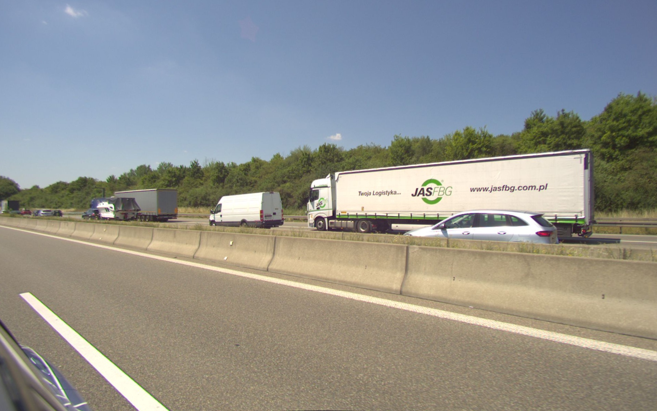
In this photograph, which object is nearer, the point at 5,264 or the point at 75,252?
the point at 5,264

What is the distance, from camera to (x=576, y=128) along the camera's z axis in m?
33.5

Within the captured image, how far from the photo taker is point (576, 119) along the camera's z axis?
34174 millimetres

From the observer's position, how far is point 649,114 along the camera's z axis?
30.2 meters

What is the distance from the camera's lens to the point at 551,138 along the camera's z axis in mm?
35235

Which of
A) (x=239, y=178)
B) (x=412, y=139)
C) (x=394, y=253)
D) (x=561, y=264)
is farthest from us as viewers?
(x=239, y=178)

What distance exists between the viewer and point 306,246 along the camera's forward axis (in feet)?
24.5

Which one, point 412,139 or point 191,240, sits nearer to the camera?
point 191,240

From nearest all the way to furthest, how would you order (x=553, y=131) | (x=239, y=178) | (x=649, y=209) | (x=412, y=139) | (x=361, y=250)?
(x=361, y=250) → (x=649, y=209) → (x=553, y=131) → (x=412, y=139) → (x=239, y=178)

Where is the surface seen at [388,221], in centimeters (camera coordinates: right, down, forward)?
(420, 108, 2205)

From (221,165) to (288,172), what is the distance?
2408 cm

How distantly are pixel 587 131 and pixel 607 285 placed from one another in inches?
1490

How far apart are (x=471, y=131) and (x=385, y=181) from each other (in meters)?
27.1

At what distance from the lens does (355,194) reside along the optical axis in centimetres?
2185

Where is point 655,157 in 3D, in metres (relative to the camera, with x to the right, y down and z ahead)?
(27.30, -3.77, 28.07)

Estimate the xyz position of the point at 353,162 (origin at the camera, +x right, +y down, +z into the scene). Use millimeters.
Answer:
(4338, -5856, 49443)

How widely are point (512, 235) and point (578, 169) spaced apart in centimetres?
805

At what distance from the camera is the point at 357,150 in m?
60.0

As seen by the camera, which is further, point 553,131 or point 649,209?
point 553,131

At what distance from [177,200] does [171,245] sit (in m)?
33.5

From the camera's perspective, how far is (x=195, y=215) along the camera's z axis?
186 ft

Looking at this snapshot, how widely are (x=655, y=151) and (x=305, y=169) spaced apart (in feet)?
143

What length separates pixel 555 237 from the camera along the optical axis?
27.4 ft
